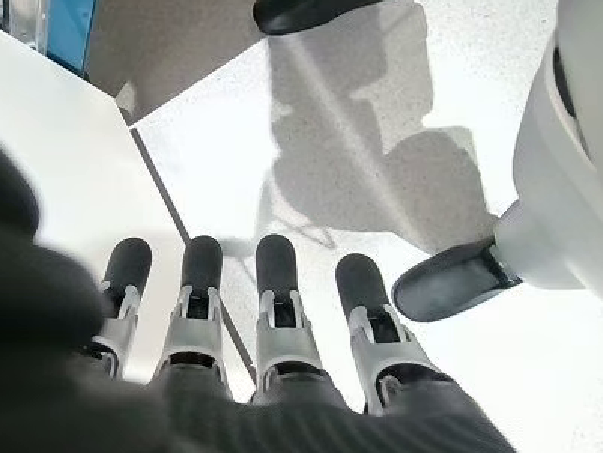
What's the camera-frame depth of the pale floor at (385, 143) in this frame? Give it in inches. Approximately 22 in.
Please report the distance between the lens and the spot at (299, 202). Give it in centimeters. Approximately 55 cm.
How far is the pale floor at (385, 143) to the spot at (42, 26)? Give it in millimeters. Approximately 375 mm.
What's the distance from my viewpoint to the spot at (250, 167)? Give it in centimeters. Approximately 56 cm.
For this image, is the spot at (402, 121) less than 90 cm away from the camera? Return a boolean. True
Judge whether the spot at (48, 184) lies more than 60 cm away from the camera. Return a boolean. False
